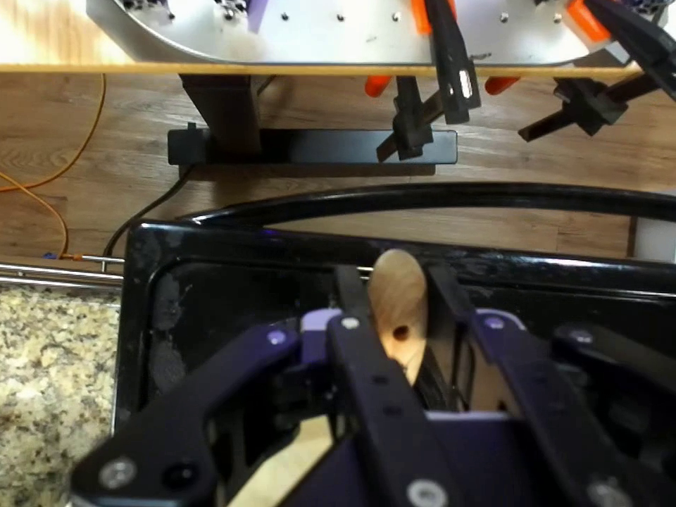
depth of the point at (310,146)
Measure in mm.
approx. 1174 millimeters
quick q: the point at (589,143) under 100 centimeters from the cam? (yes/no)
no
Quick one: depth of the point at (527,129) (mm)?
approx. 604 millimeters
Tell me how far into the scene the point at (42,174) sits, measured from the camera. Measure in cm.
approx. 120 centimeters
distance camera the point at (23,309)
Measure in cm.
approx. 39 centimeters
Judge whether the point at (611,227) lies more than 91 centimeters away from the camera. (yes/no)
yes
